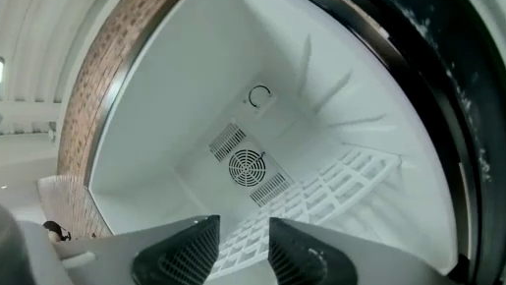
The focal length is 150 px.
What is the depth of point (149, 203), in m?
0.26
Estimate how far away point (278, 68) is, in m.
0.21
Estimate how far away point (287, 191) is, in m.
0.29
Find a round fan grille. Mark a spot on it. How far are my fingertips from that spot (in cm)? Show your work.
Where the fingertips would meet: at (237, 215), depth ≈ 10.7 cm
Round fan grille: at (248, 168), depth ≈ 31.3 cm
Forward = object depth − fingertip depth = 31.3 − 10.7 = 20.6 cm
Right of the fingertips ≈ 1.1 cm
Down from the fingertips ≈ -0.3 cm
Straight-line distance = √(forward² + right² + down²) = √(20.6² + 1.1² + (-0.3)²) = 20.6 cm
